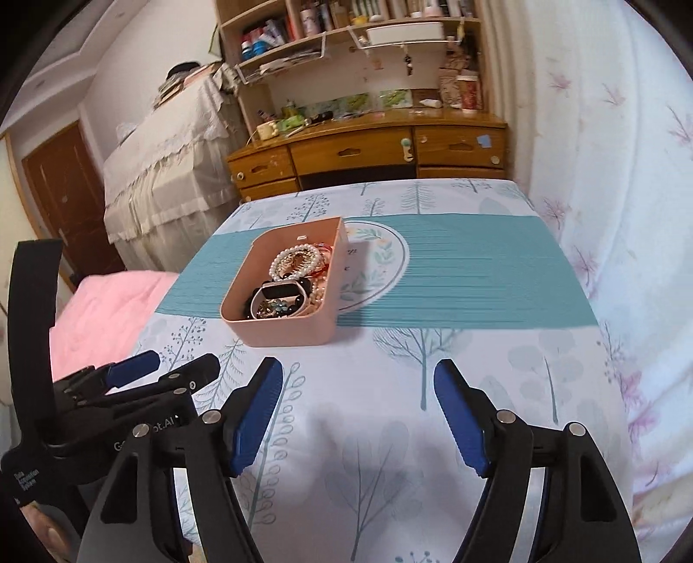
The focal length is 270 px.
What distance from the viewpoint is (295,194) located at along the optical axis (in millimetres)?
611

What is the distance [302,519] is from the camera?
13.8 cm

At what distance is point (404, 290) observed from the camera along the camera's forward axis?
300mm

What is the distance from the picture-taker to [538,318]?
0.762 ft

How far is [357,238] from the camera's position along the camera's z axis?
40.0cm

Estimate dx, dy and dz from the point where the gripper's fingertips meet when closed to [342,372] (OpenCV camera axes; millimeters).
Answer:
(-13, 34, 103)

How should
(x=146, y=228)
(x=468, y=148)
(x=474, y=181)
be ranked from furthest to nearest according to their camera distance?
1. (x=146, y=228)
2. (x=468, y=148)
3. (x=474, y=181)

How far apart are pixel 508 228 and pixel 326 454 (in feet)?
1.26

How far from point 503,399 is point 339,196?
1.575 feet

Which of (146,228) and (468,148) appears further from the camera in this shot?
(146,228)

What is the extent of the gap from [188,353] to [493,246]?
0.42 m

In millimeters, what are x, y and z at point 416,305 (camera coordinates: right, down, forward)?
(64, 13, 279)

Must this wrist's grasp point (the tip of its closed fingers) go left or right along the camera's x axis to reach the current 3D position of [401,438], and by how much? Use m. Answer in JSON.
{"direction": "right", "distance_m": 0.033}

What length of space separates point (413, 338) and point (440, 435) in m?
0.10

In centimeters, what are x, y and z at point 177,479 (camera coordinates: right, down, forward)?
(-16.8, 17.4, 16.3)

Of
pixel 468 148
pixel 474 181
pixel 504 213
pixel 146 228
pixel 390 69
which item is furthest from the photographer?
pixel 146 228

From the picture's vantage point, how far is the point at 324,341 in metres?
0.26

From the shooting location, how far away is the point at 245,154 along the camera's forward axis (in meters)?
1.13

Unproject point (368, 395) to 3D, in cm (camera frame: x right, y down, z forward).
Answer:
(1.0, 8.4, 21.2)

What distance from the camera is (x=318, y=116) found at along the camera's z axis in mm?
1315

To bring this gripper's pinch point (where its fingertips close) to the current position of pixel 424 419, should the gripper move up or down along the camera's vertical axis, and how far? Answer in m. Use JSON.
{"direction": "down", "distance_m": 0.061}

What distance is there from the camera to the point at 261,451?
18.3 centimetres

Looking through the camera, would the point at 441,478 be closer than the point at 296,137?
Yes

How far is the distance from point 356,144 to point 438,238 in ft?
2.69

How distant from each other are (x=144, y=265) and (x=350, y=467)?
101.06 inches

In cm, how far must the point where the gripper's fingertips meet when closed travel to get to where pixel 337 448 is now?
9.8
